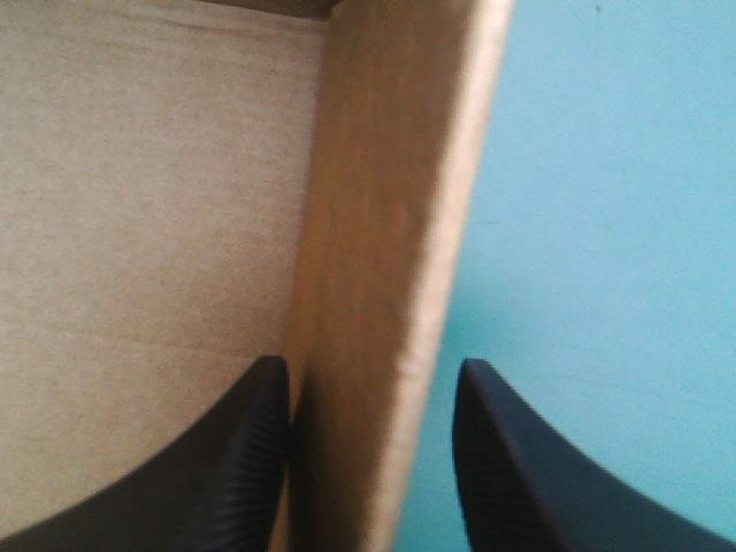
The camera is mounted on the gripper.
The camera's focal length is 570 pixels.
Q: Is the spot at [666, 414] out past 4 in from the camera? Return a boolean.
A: true
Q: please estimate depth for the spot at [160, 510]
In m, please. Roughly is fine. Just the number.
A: 0.07
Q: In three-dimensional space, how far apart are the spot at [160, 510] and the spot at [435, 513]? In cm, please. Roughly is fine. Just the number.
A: 12
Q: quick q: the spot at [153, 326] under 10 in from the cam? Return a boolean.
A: true
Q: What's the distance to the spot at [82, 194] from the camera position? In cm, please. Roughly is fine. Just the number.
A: 15
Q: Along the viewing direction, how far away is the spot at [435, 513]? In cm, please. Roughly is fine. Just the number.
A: 17
